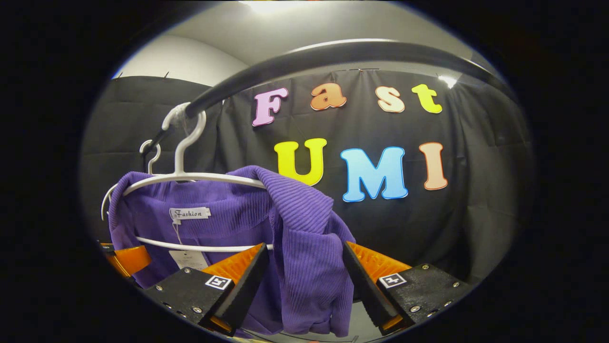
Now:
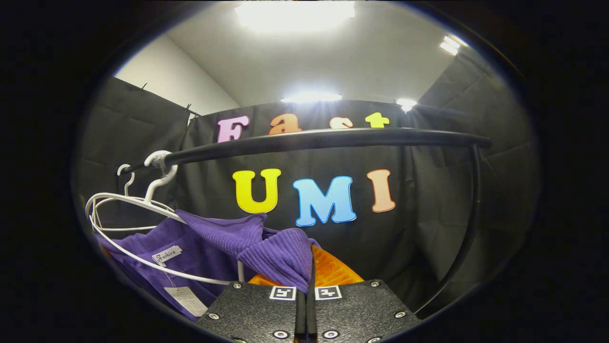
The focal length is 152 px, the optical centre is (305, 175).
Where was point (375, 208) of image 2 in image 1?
[427, 185]
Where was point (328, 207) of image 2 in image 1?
[378, 181]
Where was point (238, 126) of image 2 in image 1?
[276, 98]
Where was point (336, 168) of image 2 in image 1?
[386, 139]
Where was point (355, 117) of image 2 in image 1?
[401, 87]
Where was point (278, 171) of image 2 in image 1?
[323, 141]
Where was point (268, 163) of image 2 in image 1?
[312, 133]
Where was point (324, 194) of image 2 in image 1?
[375, 166]
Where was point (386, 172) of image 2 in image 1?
[439, 146]
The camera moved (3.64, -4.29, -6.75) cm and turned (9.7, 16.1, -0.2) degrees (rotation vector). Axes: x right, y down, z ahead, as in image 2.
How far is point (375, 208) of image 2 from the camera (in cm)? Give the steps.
Same point in image 1: (427, 185)
Lens distortion: too large to triangulate
Estimated depth ≈ 83.1 cm
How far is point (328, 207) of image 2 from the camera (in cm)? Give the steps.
Same point in image 1: (378, 181)
Lens distortion: too large to triangulate
Estimated depth ≈ 84.4 cm
